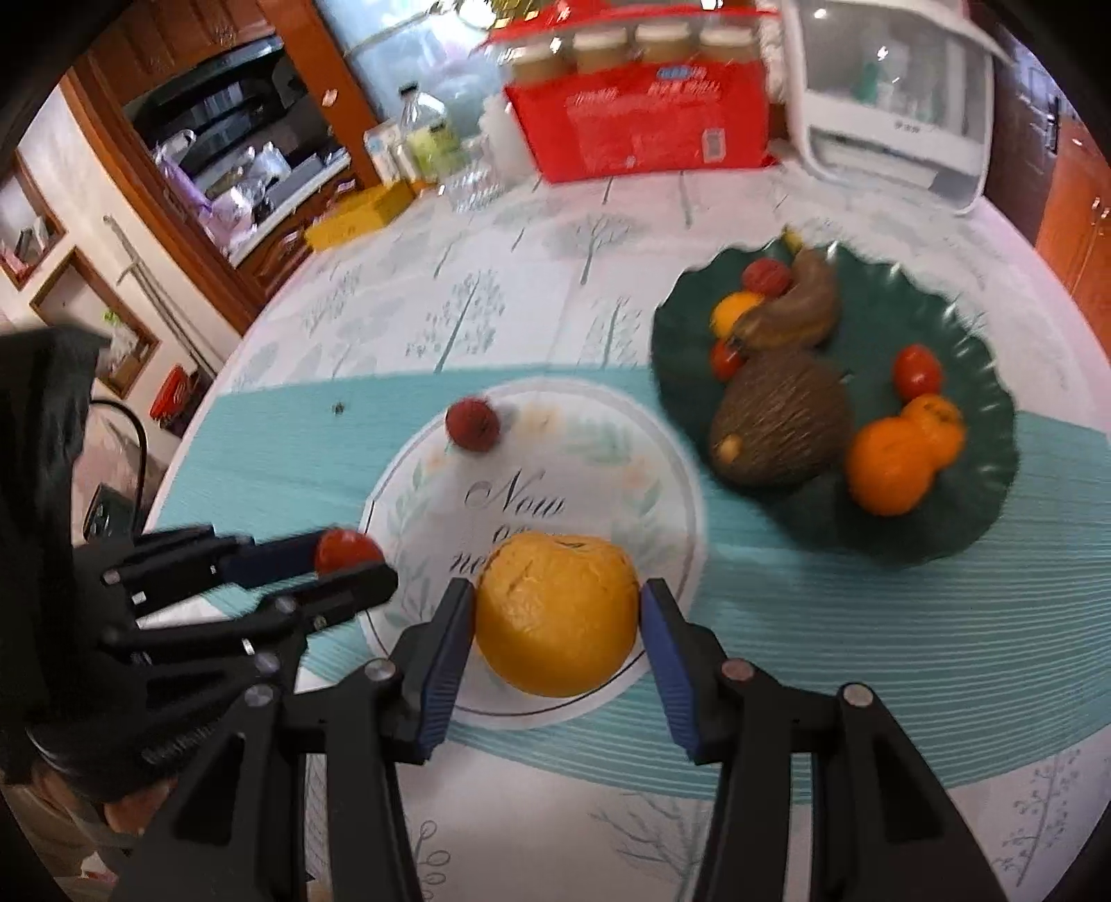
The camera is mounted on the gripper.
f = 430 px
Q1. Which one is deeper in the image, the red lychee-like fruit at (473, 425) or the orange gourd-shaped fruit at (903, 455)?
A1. The more distant is the red lychee-like fruit.

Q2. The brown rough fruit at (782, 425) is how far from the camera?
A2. Roughly 0.150 m.

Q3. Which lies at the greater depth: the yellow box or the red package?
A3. the yellow box

